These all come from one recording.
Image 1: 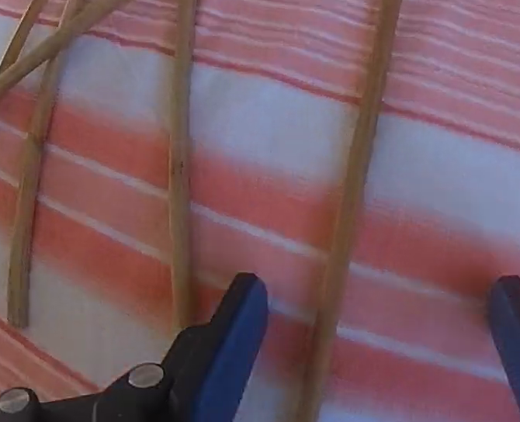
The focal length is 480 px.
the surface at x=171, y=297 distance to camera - 13.4 centimeters
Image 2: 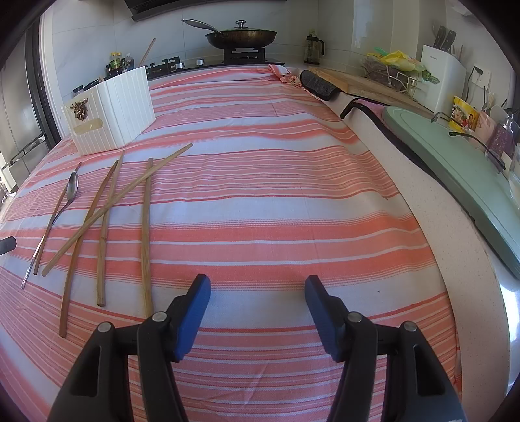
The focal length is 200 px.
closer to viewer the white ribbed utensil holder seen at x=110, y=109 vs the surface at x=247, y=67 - the white ribbed utensil holder seen at x=110, y=109
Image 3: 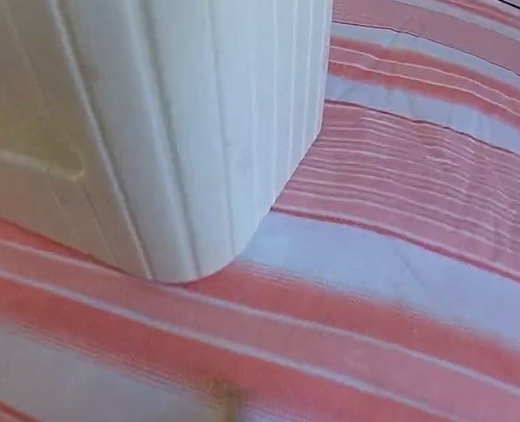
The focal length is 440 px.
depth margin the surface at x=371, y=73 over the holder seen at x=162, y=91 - 14.7 centimeters
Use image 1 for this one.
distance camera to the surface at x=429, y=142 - 12.7 centimeters
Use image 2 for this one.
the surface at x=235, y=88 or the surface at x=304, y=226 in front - the surface at x=304, y=226
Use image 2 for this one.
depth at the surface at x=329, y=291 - 11.8 centimeters
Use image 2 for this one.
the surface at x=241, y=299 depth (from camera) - 11.7 centimeters
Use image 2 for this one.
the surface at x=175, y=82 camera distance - 50.1 centimeters
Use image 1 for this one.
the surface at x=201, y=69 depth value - 15.1 centimeters
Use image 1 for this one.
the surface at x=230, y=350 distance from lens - 9.6 centimeters
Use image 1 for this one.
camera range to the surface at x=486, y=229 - 11.7 centimeters
